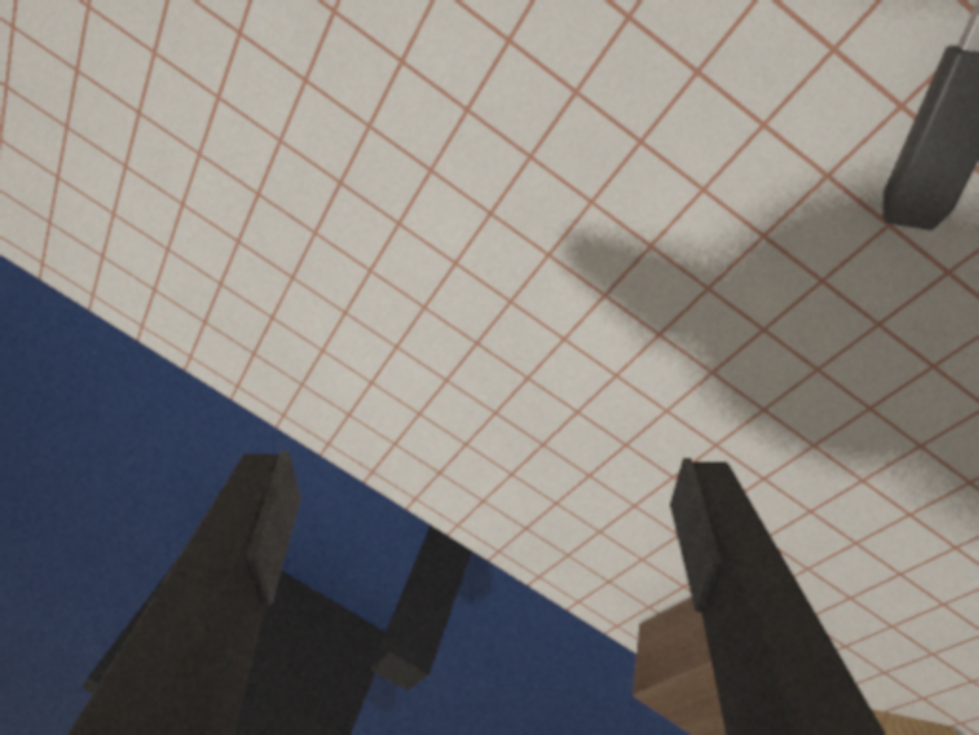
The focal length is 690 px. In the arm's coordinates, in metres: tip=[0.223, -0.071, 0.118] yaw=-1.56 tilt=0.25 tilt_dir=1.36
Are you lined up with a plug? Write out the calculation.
Plug: at (939, 140)
Going straight down, the gripper lands at: (584, 203)
Gap right in the picture ≈ 0.083 m
Gap up in the picture ≈ 0.030 m
Picture right, in the arm's axes = (cos(yaw), sin(yaw)) = (cos(-1.56), sin(-1.56)) = (0.011, -1.000)
Picture up, in the arm's axes = (-sin(yaw), cos(yaw)) = (1.000, 0.011)
Move = gap right * picture right + gap up * picture up = 0.083 * (0.011, -1.000) + 0.030 * (1.000, 0.011) = (0.031, -0.083) m
New position = tip + move = (0.223, -0.071) + (0.031, -0.083) = (0.254, -0.154) m
Length of the move = sqrt(0.031^2 + (-0.083)^2) = 0.089 m
Lined up (within 0.02 m)? 0.089 >= 0.02, so no
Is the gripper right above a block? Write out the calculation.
Block: at (677, 670)
Going straight down, the gripper lands at: (584, 203)
Gap right in the picture ≈ 0.059 m
Gap up in the picture ≈ -0.173 m
Picture right, in the arm's axes = (cos(yaw), sin(yaw)) = (cos(-1.56), sin(-1.56)) = (0.011, -1.000)
Picture up, in the arm's axes = (-sin(yaw), cos(yaw)) = (1.000, 0.011)
Move = gap right * picture right + gap up * picture up = 0.059 * (0.011, -1.000) + (-0.173) * (1.000, 0.011) = (-0.172, -0.061) m
New position = tip + move = (0.223, -0.071) + (-0.172, -0.061) = (0.051, -0.132) m
Length of the move = sqrt((-0.172)^2 + (-0.061)^2) = 0.182 m
Lined up (within 0.02 m)? 0.182 >= 0.02, so no
